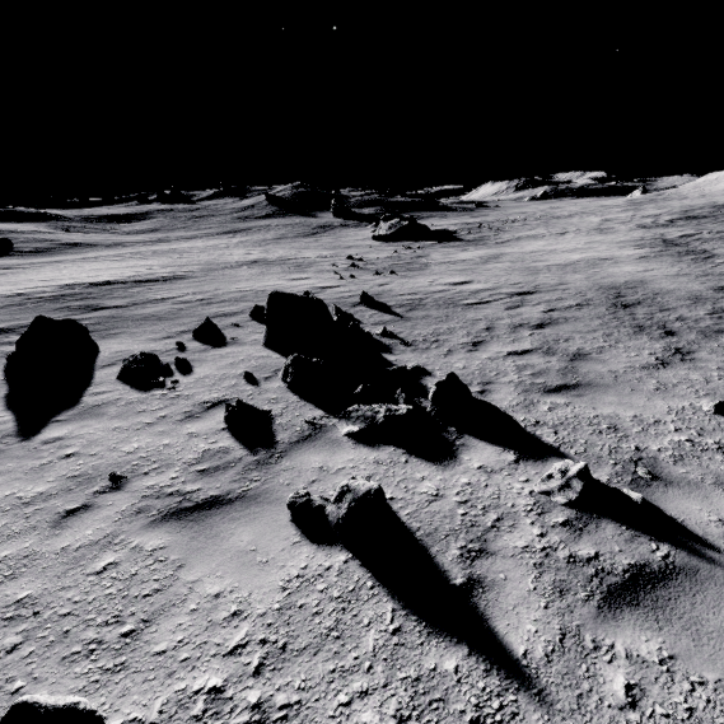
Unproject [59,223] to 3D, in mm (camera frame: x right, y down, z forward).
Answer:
(-54551, -25161, 75047)

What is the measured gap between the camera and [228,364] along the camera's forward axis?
357 inches

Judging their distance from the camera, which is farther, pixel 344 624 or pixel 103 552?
pixel 103 552

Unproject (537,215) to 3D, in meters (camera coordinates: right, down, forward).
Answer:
(23.92, -19.92, 54.13)

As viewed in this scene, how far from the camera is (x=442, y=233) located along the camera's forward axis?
41.8m

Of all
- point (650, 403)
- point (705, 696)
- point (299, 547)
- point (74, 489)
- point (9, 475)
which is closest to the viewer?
point (705, 696)

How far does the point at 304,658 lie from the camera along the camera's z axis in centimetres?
284

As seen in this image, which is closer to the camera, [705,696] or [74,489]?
[705,696]

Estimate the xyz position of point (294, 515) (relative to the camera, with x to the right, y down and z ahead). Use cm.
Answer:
(-67, 154, 415)

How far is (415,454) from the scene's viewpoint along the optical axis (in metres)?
5.19

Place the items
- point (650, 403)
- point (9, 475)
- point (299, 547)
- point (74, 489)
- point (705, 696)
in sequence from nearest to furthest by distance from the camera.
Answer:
point (705, 696) < point (299, 547) < point (74, 489) < point (9, 475) < point (650, 403)

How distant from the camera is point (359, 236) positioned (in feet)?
151

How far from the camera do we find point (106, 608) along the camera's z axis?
3.32 meters

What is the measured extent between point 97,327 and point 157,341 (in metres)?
3.40

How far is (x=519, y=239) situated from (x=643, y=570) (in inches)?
1286

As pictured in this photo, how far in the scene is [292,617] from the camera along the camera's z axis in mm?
3134

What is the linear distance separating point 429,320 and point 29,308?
52.2 feet

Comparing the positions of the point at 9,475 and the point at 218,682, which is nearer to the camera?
the point at 218,682

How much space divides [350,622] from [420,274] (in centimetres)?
1760

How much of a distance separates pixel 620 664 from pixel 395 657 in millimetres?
1482

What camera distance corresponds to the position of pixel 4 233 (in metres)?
54.5

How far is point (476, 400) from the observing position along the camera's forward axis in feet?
20.7

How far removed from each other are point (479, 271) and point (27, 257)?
147 feet
